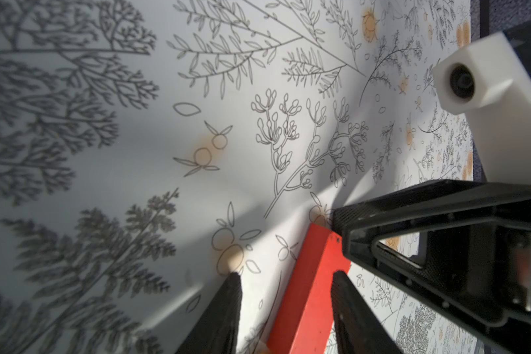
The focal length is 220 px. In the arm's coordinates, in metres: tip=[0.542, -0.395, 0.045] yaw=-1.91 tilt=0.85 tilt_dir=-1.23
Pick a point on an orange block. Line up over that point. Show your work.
Orange block: at (306, 294)
Where the gripper would land: (262, 268)
Gap right in the image ≈ 0.018 m
Gap up in the image ≈ -0.014 m
Image right, in the arm's axes = (cos(yaw), sin(yaw)) = (cos(-1.91), sin(-1.91)) = (-0.333, -0.943)
Image up, in the arm's axes = (-sin(yaw), cos(yaw)) = (0.943, -0.333)
Move = gap right · image right + gap up · image up = 0.018 · (-0.333, -0.943) + (-0.014) · (0.943, -0.333) = (-0.019, -0.012) m
New position = tip + move = (0.542, -0.395) + (-0.019, -0.012) = (0.523, -0.407) m
Distance to move = √((-0.019)² + (-0.012)²) = 0.022 m
Lined up before the move (within 0.02 m)? 0.022 ≥ 0.02, so no
